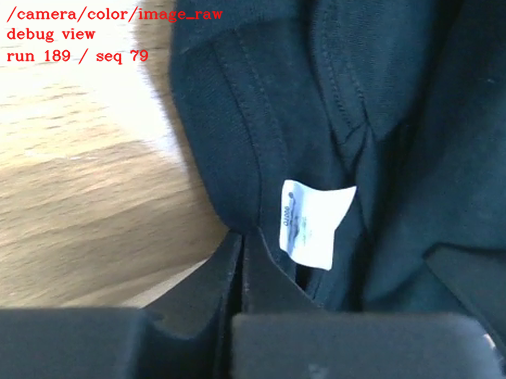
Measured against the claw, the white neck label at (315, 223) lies right.
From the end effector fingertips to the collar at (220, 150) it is 0.035 m.
